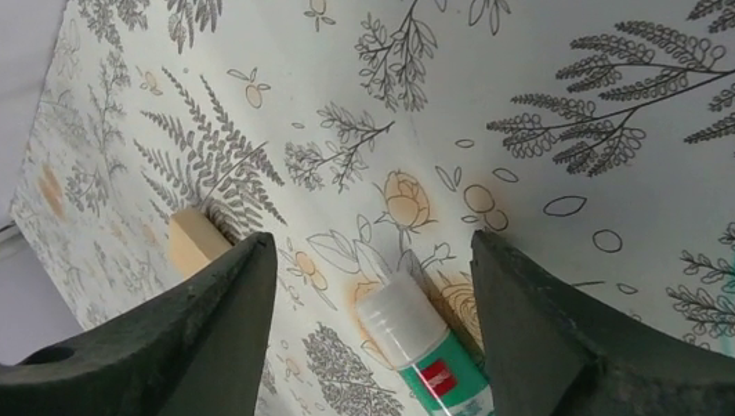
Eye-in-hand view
The camera sees point 339,176 at a depth of 18.1 centimeters.
In the real scene, point 257,317 and point 105,22 are separated by 17.7 centimeters, point to point.
The camera depth at point 105,22 is 24.7 centimeters.
Measured in 3D, the distance from point 683,353 to point 339,176 is 12.0 centimeters.
Out of point 683,353 and point 648,90, the one further from the camera is point 648,90.
